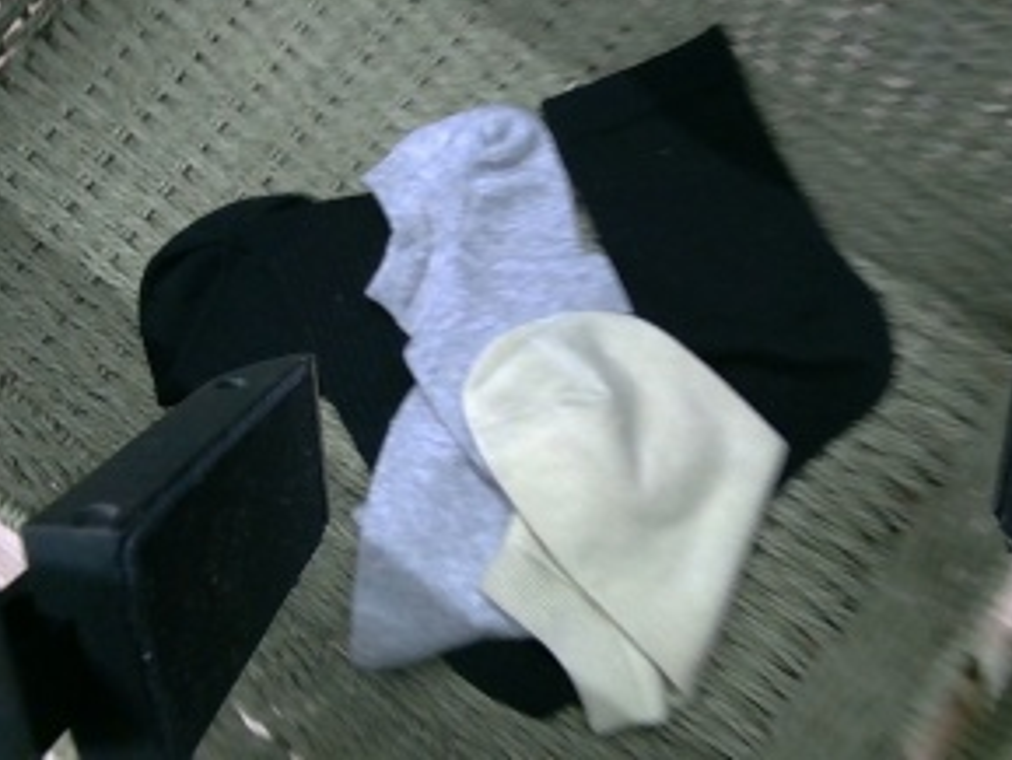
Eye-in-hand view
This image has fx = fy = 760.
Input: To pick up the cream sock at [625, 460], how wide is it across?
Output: 81 millimeters
